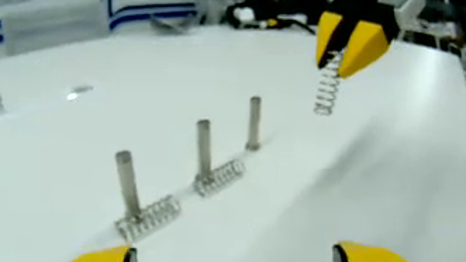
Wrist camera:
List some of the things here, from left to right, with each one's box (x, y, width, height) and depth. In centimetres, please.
- gray mesh chair: [3, 7, 103, 48], 86.1 cm
- metal rod: [115, 151, 26, 67], 18.7 cm
- metal rod: [197, 120, 16, 59], 24.0 cm
- metal rod: [246, 96, 16, 55], 31.5 cm

